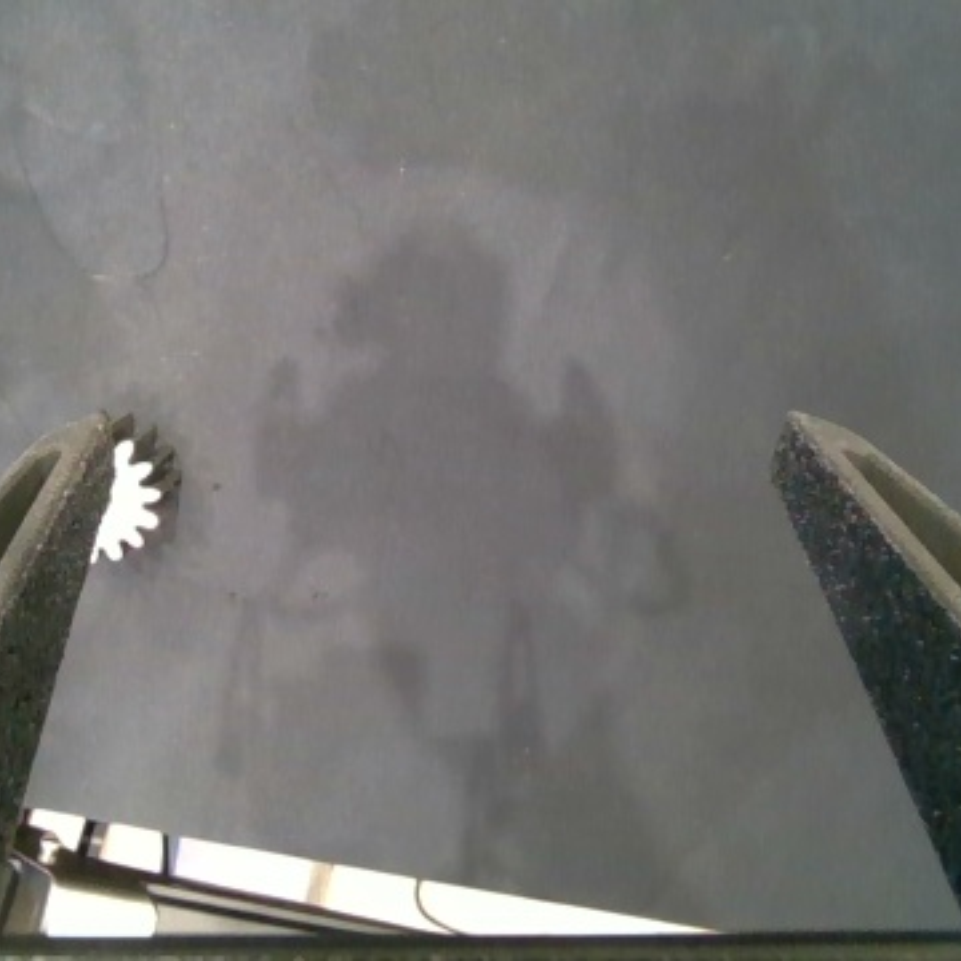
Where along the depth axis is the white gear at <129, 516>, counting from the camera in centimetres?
Approx. 30.5 cm.

